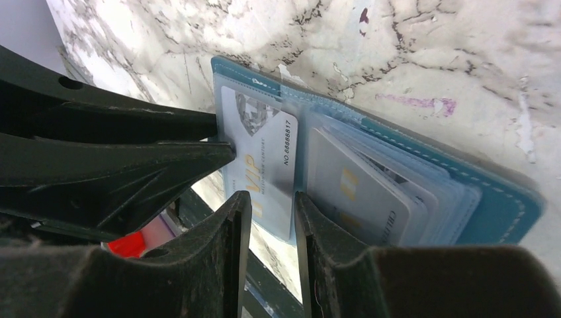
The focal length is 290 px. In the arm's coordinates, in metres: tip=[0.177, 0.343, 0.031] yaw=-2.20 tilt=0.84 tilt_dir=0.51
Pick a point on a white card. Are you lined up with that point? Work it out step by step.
White card: at (260, 127)
Where the gripper would land if it went straight down: (285, 188)
Gap right in the picture ≈ -0.017 m
Gap up in the picture ≈ 0.031 m
Picture right, in the arm's axes = (cos(yaw), sin(yaw)) = (cos(-2.20), sin(-2.20)) = (-0.589, -0.808)
Picture up, in the arm's axes = (-sin(yaw), cos(yaw)) = (0.808, -0.589)
Move = gap right × picture right + gap up × picture up = -0.017 × (-0.589, -0.808) + 0.031 × (0.808, -0.589) = (0.035, -0.005) m
Goal = tip + move = (0.177, 0.343) + (0.035, -0.005) = (0.212, 0.338) m
Length of the move = √(0.035² + (-0.005)²) = 0.035 m
Lined up (within 0.02 m)? 0.035 ≥ 0.02, so no
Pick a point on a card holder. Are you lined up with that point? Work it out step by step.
Card holder: at (507, 213)
Where the gripper would land if it went straight down: (285, 188)
Gap right in the picture ≈ 0.089 m
Gap up in the picture ≈ 0.035 m (measured parallel to the ground, though from here the point appears below the landing spot)
Picture right, in the arm's axes = (cos(yaw), sin(yaw)) = (cos(-2.20), sin(-2.20)) = (-0.589, -0.808)
Picture up, in the arm's axes = (-sin(yaw), cos(yaw)) = (0.808, -0.589)
Move = gap right × picture right + gap up × picture up = 0.089 × (-0.589, -0.808) + 0.035 × (0.808, -0.589) = (-0.024, -0.093) m
Goal = tip + move = (0.177, 0.343) + (-0.024, -0.093) = (0.153, 0.250) m
Length of the move = √((-0.024)² + (-0.093)²) = 0.096 m
Lined up (within 0.02 m)? 0.096 ≥ 0.02, so no
